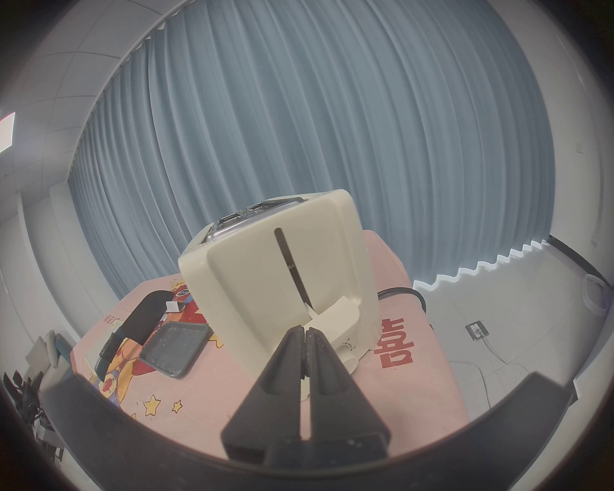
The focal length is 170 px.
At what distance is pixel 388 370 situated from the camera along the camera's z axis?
127 millimetres

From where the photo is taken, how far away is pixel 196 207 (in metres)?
1.017

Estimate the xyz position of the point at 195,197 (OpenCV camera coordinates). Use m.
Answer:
(-0.772, -0.333, 1.000)

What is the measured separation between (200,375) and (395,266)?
0.344 meters

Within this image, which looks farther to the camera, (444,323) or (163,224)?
(163,224)

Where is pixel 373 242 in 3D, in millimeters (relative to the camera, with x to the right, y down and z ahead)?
(151, -7, 360)

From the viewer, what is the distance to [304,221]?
9.1 cm

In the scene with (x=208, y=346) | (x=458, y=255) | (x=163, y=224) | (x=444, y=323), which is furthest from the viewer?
(x=163, y=224)

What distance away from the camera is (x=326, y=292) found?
108 mm

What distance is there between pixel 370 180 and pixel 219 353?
927 millimetres

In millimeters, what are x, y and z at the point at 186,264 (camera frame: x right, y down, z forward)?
(-58, 10, 70)

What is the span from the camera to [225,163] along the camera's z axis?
2.826ft

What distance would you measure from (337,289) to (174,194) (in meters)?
1.301

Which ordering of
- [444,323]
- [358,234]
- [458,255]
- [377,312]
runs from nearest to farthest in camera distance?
[358,234]
[377,312]
[444,323]
[458,255]

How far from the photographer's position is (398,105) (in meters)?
0.635

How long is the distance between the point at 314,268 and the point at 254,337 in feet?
0.184

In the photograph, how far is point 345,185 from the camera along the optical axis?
2.816ft

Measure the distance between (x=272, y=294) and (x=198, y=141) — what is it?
120.7cm

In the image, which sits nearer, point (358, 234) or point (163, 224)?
point (358, 234)

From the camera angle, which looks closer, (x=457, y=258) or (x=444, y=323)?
(x=444, y=323)

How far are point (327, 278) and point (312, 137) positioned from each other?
87.2 centimetres

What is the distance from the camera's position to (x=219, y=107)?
71.6 centimetres

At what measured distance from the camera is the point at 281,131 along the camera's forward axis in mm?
763
